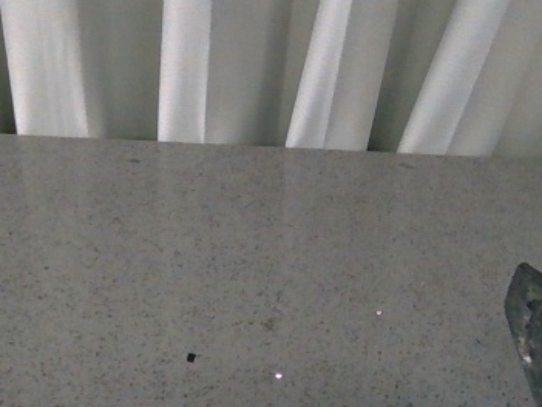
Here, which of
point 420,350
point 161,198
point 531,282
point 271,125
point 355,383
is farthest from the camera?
point 271,125

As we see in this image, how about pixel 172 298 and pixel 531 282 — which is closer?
pixel 531 282

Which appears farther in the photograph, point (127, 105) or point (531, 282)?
point (127, 105)

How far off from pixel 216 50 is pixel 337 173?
0.575 ft

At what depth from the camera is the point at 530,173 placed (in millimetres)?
684

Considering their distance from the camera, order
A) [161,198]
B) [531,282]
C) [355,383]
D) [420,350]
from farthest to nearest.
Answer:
[161,198]
[420,350]
[355,383]
[531,282]

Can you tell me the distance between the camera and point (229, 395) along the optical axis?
407 mm

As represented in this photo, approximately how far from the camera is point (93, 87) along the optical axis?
61.6 centimetres

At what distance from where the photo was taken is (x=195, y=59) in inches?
23.39

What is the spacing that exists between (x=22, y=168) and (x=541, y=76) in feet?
1.759

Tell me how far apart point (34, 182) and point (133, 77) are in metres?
0.156

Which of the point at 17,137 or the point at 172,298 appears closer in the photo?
the point at 172,298

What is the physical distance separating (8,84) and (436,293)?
0.488 metres

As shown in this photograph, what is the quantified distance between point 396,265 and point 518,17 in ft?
0.874

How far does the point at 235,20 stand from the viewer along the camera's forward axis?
58.1cm

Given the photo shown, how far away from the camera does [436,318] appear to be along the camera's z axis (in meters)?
0.488

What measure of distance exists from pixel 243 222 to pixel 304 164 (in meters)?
0.127

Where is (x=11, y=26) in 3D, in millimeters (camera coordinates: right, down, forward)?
(-250, -170, 558)

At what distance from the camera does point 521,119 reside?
69.4 cm

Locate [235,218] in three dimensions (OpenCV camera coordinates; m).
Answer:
(-0.033, 0.013, 0.561)

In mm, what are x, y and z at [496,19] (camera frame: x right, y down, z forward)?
(203, -168, 578)

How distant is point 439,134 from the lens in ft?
2.211

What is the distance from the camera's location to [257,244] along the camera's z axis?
535 mm
